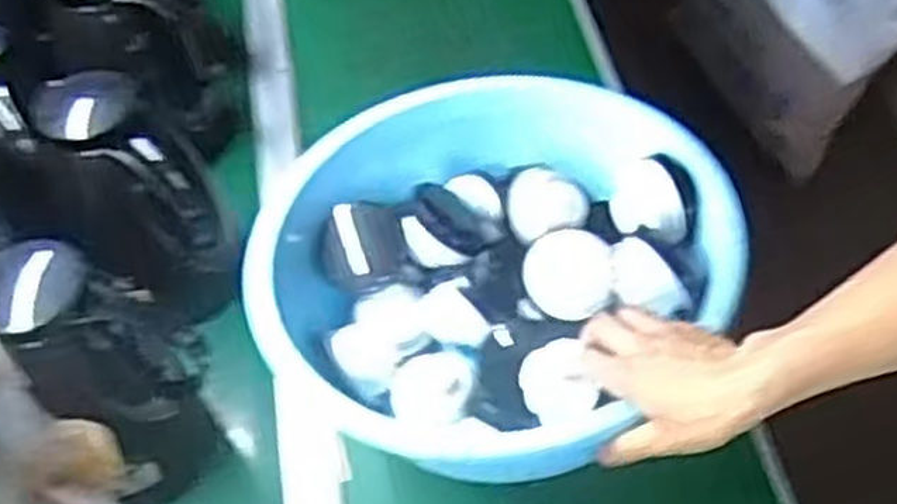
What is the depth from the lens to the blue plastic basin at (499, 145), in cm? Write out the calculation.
Opposite edges: (241, 280), (748, 280)
Physical size across the line of sight ≈ 41.0 cm
Size in the image = 748 - 241 = 507 px
Focal length ≈ 1050 px
Distance = focal length * physical size / size in the image = 1050 * 41.0 / 507 = 84.9 cm
